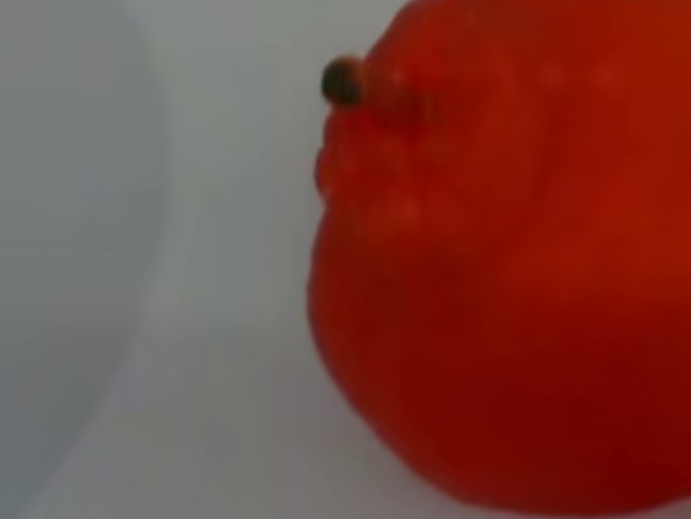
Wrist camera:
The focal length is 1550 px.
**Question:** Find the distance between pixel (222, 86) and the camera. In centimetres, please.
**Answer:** around 31.8 centimetres

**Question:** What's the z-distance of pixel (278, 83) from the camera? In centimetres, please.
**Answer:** around 31.2 centimetres

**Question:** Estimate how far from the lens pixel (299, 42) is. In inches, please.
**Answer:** around 12.3 inches

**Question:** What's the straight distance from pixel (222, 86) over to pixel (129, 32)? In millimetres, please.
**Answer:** around 28 millimetres

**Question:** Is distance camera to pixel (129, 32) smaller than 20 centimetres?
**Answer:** nope

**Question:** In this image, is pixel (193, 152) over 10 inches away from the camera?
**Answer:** yep

